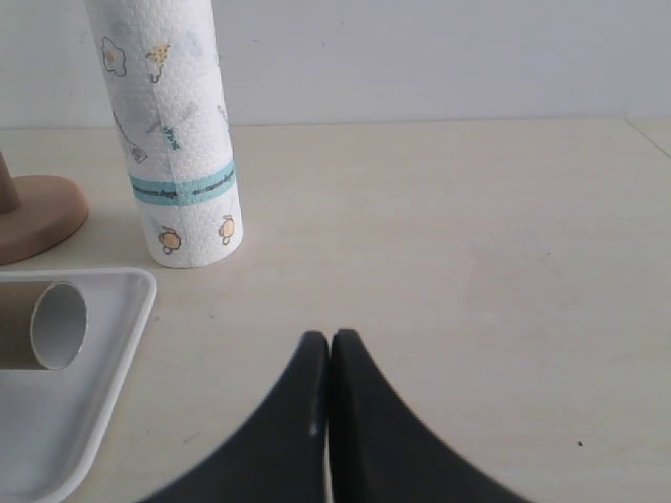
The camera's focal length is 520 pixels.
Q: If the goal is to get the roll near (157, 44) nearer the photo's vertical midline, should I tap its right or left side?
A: left
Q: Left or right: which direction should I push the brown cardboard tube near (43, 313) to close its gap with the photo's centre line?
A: right
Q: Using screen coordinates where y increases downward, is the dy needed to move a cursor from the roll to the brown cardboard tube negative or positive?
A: positive
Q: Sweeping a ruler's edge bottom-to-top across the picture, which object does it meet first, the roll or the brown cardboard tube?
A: the brown cardboard tube
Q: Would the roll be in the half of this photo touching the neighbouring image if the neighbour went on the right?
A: no
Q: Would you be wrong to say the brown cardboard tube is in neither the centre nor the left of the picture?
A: yes
